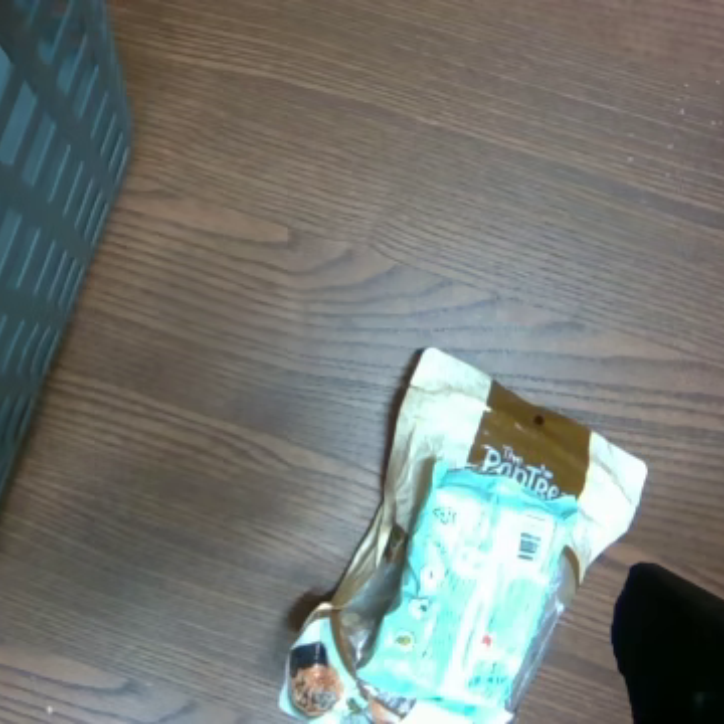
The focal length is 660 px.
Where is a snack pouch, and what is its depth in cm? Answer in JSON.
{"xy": [509, 489], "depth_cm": 34.8}
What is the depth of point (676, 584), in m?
0.084
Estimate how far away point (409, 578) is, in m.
0.346
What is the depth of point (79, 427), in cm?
39.1
